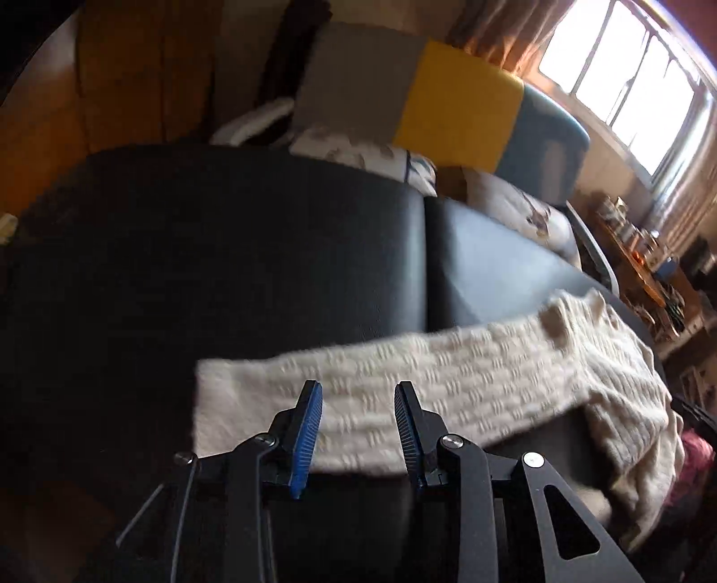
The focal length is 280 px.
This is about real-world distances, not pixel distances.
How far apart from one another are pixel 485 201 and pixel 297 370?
72.8cm

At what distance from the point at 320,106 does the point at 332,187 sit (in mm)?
612

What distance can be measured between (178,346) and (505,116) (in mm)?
1015

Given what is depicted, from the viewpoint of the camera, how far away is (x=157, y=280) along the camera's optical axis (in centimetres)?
21.4

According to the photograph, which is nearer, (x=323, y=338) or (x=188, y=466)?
(x=188, y=466)

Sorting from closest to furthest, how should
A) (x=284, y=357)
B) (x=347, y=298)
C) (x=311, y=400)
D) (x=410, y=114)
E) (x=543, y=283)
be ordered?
(x=311, y=400), (x=284, y=357), (x=347, y=298), (x=543, y=283), (x=410, y=114)

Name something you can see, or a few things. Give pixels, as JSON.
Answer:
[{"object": "cream sweater", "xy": [604, 358]}]

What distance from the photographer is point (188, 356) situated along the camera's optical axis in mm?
185

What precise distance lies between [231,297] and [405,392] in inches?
7.03

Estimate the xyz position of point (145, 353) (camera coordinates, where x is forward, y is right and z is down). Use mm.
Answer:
(176, -172, 31)

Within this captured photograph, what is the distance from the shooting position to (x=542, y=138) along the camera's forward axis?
641mm

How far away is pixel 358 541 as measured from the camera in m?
0.14

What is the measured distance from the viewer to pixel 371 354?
21.2 cm

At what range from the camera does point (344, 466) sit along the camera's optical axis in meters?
0.17

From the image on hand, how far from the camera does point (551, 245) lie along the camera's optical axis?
2.229 ft

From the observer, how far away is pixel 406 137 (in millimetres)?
738

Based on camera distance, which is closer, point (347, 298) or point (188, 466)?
point (188, 466)

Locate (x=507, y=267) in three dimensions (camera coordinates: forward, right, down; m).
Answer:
(0.341, 0.210, -0.066)
